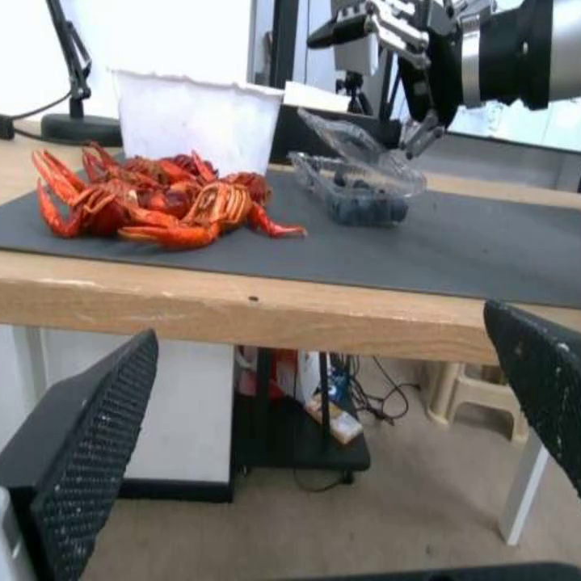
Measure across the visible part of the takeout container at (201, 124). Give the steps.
True size ~ 18.7 cm
Edges: (120, 114), (273, 134)
Size in the image = sqrt((273 - 120)**2 + (134 - 114)**2) = 154 px
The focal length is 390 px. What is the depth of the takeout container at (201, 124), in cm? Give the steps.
Depth = focal length * true size / size in the image = 390 * 18.7 / 154 = 47.4 cm
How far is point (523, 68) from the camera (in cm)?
29.5
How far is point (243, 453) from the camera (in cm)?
117.1
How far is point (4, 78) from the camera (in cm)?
78.9
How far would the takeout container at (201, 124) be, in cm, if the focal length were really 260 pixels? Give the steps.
Depth = focal length * true size / size in the image = 260 * 18.7 / 154 = 31.6 cm
